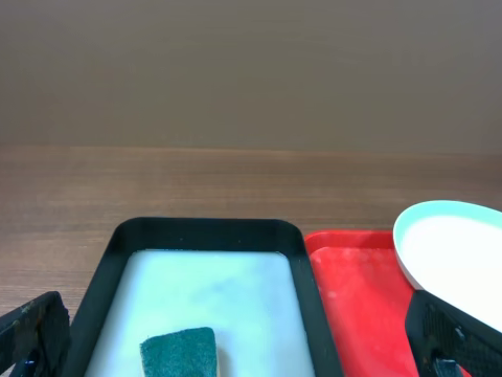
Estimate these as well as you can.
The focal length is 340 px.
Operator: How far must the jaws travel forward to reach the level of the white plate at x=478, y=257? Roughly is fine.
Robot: 23 cm ahead.
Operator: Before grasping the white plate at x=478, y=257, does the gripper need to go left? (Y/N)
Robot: N
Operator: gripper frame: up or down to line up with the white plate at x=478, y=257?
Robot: Shift down.
